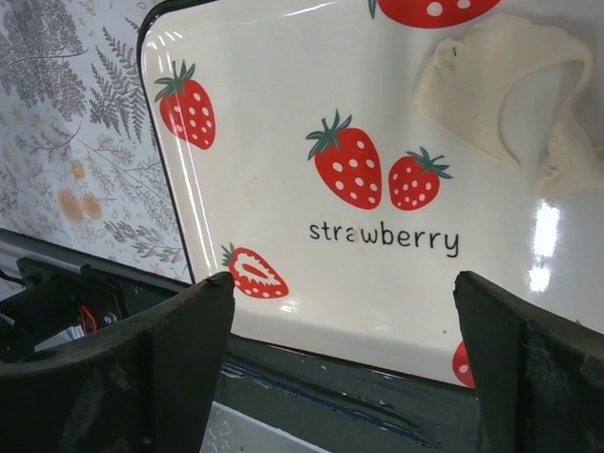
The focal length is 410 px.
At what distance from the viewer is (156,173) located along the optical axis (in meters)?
0.38

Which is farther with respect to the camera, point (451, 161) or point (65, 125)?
point (65, 125)

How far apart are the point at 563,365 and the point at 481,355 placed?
0.05 m

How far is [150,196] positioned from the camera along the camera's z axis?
39.4 cm

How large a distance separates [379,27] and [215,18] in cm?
11.6

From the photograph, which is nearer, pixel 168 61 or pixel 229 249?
pixel 168 61

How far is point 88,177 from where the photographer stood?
43.6 centimetres

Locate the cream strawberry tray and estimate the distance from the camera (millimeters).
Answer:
(262, 188), 314 millimeters

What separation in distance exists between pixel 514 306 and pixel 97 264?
0.49 meters

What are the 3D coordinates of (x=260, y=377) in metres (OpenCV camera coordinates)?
(-0.039, 0.144, 0.399)

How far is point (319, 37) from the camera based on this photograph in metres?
0.25

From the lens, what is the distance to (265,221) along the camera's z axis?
0.32 m

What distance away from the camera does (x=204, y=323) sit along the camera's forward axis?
123mm

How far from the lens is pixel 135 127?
37.2 centimetres

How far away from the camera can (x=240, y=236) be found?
1.128ft

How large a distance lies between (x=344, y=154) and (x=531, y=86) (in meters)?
0.12

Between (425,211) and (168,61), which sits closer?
(425,211)

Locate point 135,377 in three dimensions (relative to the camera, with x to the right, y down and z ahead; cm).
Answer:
(-3.3, 3.0, 8.5)
